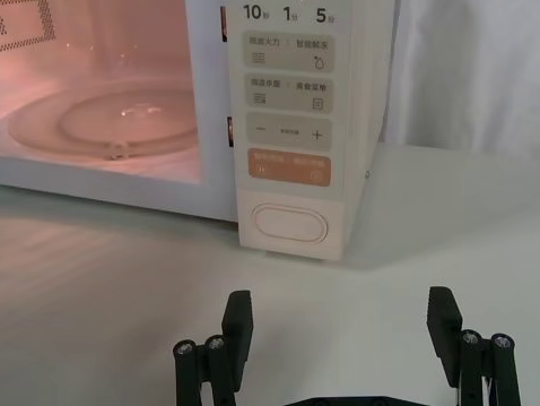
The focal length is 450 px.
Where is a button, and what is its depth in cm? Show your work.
Pixel: (276, 219)
Edges: (253, 217), (326, 228)
Span in the image = √((326 - 253)² + (228 - 217)²) = 74 px
Physical span ≈ 5.5 cm
Distance from the camera = focal length · physical span / span in the image = 450 · 5.5 / 74 = 33.4 cm
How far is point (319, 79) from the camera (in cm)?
27.6
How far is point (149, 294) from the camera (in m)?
0.32
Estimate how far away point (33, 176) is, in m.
0.41
